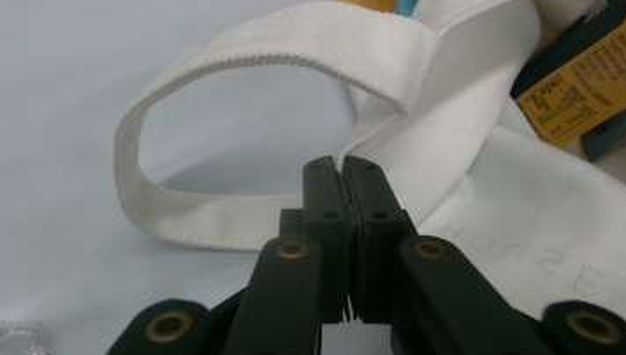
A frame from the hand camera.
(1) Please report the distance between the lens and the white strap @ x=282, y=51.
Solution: 0.077 m.
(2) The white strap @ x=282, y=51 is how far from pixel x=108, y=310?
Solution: 0.120 m.
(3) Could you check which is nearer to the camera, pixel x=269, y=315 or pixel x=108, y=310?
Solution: Pixel x=269, y=315.
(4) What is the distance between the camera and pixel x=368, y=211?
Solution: 0.081 m.
